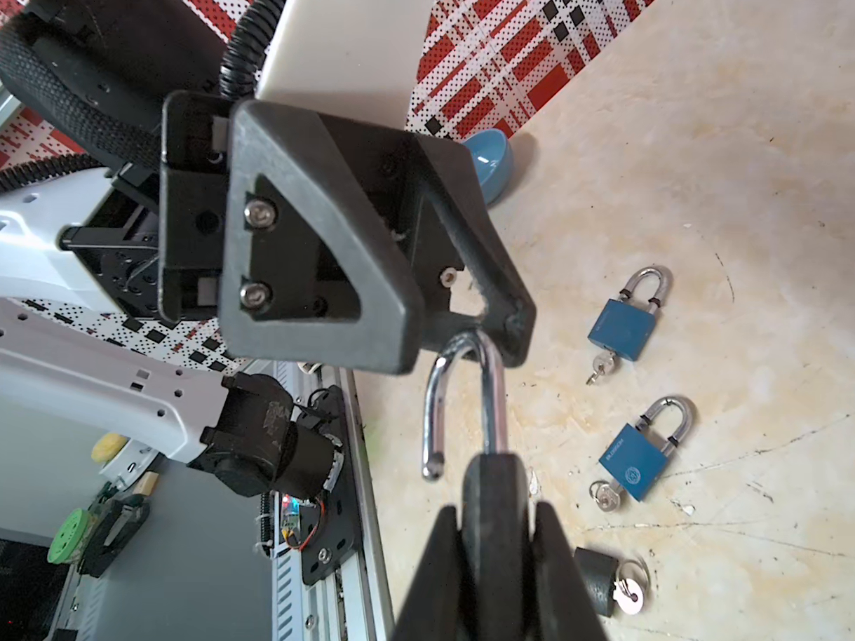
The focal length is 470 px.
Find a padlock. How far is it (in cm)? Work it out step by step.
Pixel: (621, 332)
Edges: (596, 378), (656, 265)
Apparent size = sqrt((656 - 596)^2 + (378 - 265)^2) = 128 px
Real size: about 10.8 cm
Distance from the camera = focal length * real size / apparent size = 470 * 10.8 / 128 = 39.7 cm
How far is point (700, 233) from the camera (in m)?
0.411
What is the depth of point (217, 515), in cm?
59.3
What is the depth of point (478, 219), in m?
0.127
